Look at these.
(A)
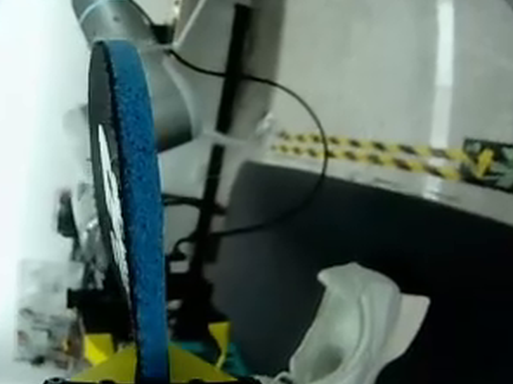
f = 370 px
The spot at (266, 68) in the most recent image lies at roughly 9.0 feet from the camera.
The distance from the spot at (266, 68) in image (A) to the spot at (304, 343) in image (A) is 8.6 feet.
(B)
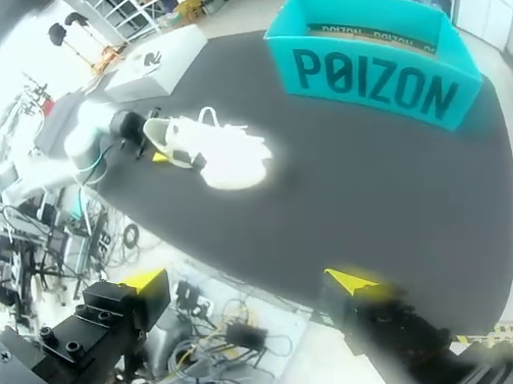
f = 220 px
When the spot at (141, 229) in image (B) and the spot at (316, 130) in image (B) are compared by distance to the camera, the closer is the spot at (316, 130) in image (B).
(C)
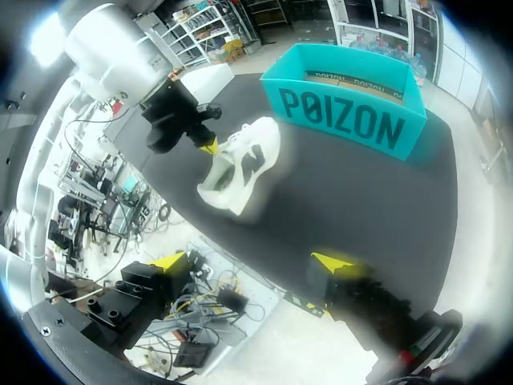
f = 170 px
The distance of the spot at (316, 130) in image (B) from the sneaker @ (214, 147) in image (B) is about 0.7 feet.
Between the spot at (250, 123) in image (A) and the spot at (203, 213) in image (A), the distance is 3.1 feet.
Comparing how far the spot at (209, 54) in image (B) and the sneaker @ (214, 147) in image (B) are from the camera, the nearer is the sneaker @ (214, 147) in image (B).
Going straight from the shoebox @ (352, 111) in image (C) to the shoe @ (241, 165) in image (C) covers 0.9 feet.
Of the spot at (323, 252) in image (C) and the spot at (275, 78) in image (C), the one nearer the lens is the spot at (323, 252) in image (C).
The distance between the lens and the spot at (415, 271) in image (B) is 0.9 feet.
